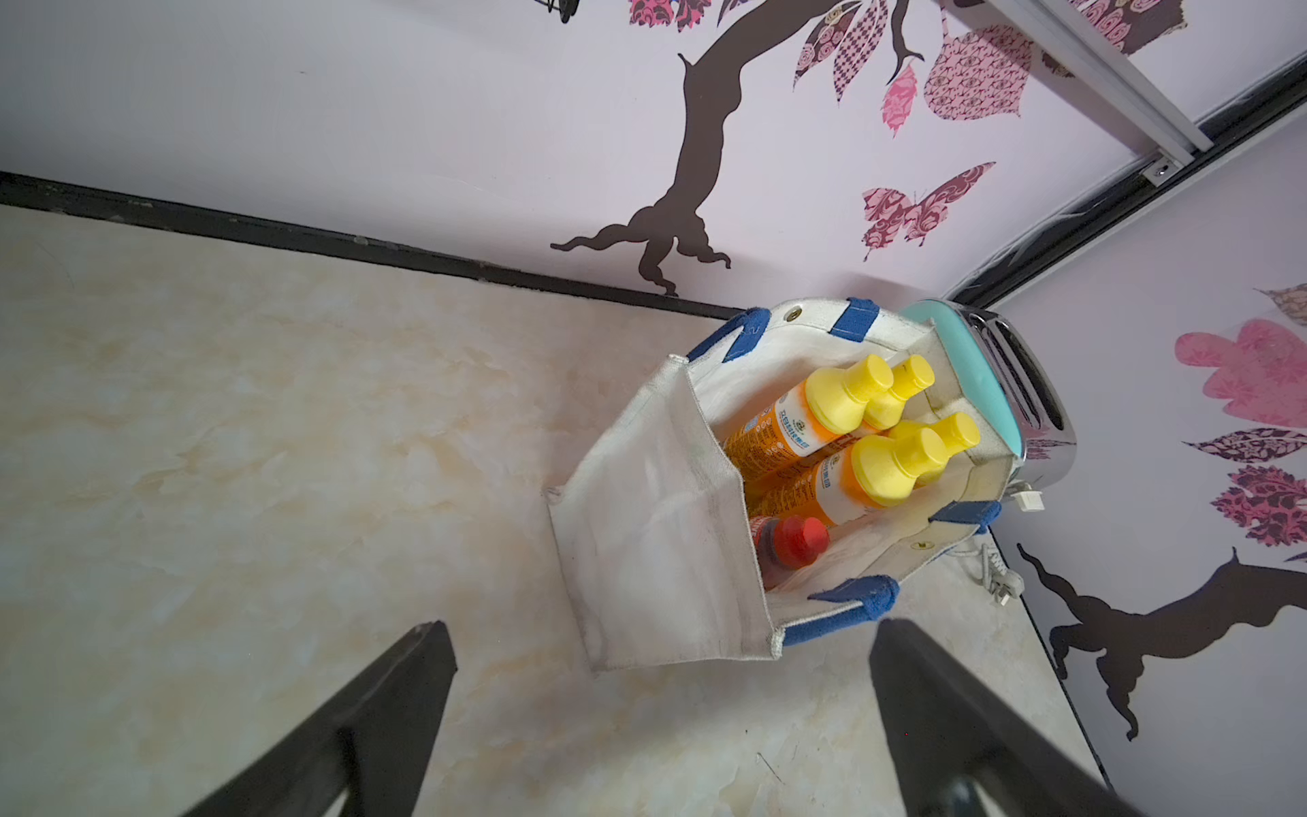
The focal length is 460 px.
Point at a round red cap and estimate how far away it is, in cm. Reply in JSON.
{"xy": [800, 542], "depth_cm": 28.4}
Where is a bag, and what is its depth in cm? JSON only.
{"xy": [647, 512], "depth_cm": 29.4}
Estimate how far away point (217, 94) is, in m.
0.354
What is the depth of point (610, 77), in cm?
41.0
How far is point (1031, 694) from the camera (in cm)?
60.8
